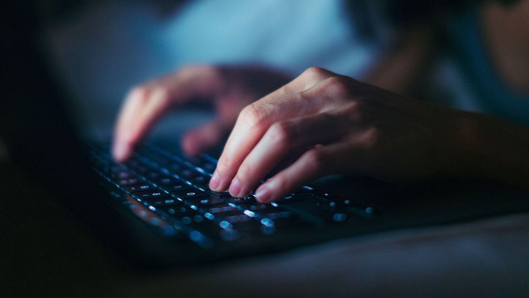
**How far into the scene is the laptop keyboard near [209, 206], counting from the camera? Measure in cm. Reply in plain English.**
It's roughly 38.6 cm from the lens.

